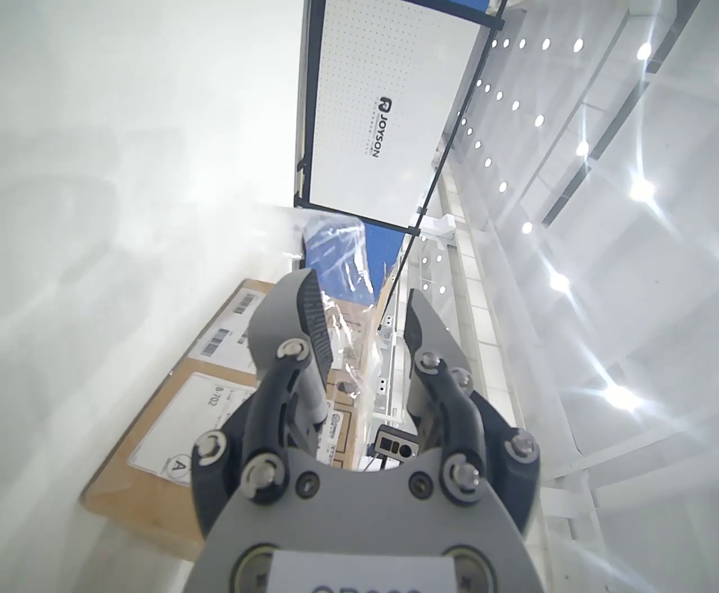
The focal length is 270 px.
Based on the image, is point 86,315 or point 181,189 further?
point 181,189

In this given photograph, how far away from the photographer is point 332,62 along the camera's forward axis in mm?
1698

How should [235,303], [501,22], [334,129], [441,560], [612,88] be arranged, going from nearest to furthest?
[441,560]
[235,303]
[501,22]
[334,129]
[612,88]

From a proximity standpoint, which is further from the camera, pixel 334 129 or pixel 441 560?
pixel 334 129

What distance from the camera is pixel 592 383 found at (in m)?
4.057

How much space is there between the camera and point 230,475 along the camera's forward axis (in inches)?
2.48

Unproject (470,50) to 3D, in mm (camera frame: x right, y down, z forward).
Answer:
(629, -1514, 1557)

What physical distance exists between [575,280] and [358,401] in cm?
566.9

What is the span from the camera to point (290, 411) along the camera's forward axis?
76 millimetres

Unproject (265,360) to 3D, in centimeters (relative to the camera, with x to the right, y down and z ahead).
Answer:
(-3.6, 2.3, 9.6)

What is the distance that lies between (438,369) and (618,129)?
633.1cm

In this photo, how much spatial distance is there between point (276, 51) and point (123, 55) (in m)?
0.188

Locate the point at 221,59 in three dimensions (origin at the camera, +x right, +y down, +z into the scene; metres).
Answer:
(-0.106, -0.171, 0.182)

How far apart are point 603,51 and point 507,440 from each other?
23.668 feet

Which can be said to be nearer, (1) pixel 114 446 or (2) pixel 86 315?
(2) pixel 86 315

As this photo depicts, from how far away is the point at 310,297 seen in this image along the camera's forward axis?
0.379 ft

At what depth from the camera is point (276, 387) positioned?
78 mm

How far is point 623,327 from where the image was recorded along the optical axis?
376.0 cm

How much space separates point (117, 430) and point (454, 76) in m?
2.252

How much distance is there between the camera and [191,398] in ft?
0.655

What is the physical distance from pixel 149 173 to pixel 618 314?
5.393 m

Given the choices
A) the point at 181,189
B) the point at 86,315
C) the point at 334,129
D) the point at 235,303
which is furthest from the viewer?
the point at 334,129

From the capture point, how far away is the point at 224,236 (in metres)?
0.254
